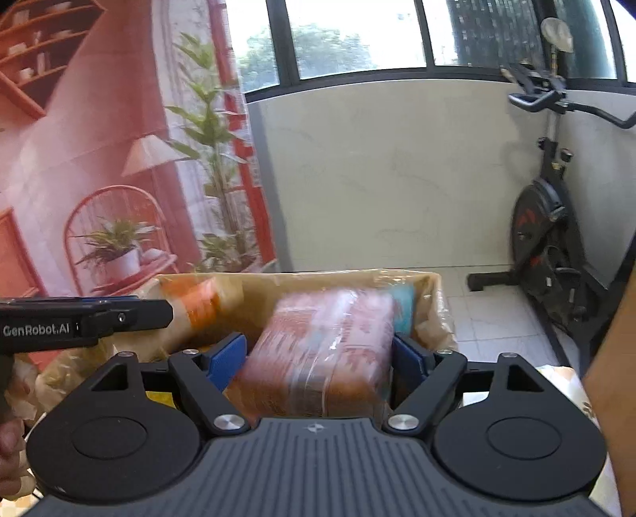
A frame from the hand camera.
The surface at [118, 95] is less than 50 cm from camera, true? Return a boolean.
False

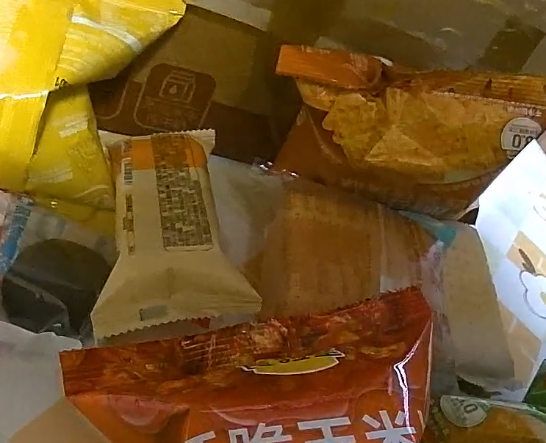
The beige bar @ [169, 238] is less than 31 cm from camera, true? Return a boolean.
True

